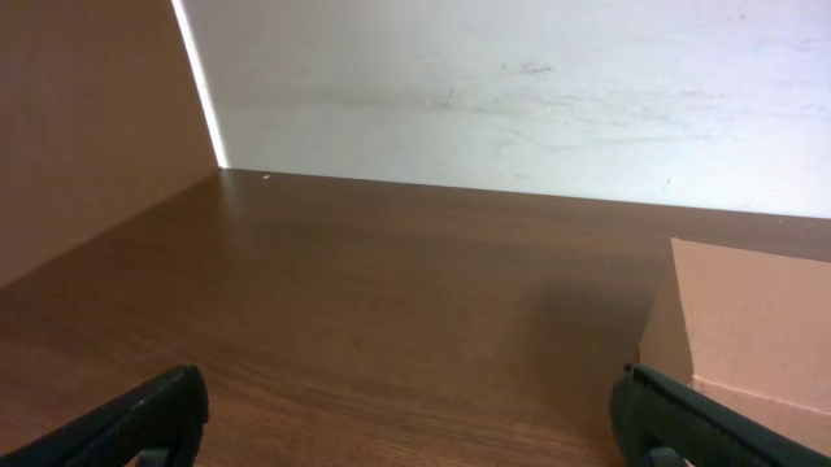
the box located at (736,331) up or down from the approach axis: Down.
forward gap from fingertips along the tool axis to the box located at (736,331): 97 millimetres.
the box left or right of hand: Right.
